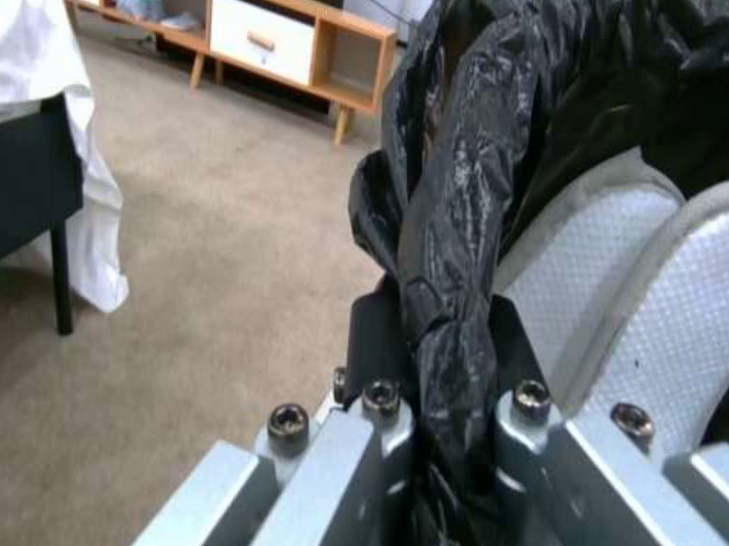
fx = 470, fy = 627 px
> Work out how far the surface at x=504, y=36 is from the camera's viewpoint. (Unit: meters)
around 0.12 meters
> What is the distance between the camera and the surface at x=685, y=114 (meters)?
around 0.18 meters
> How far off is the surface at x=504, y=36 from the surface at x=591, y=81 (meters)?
around 0.06 meters
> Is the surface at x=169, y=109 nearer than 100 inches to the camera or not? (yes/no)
yes
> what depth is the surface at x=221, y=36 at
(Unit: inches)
around 81 inches
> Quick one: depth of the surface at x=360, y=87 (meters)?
around 2.23 meters
